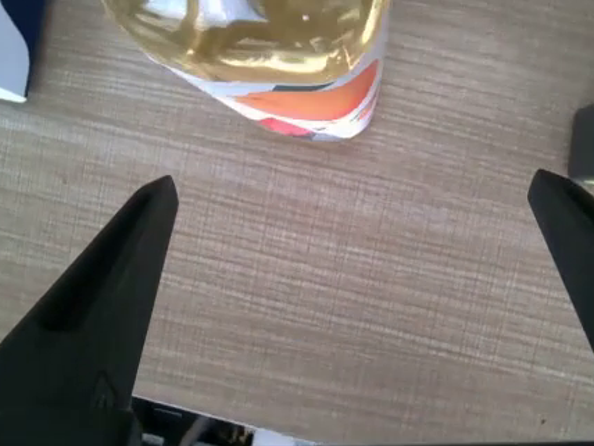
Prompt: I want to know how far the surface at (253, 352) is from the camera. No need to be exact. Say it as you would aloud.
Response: Twenty-four centimetres

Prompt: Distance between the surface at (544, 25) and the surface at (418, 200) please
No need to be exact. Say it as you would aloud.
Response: Ten centimetres

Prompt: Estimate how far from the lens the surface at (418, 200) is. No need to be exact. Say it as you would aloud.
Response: Twenty-two centimetres

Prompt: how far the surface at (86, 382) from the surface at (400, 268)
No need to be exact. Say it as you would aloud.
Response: Eighteen centimetres

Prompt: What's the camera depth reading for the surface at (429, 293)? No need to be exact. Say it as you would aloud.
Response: Twenty-three centimetres

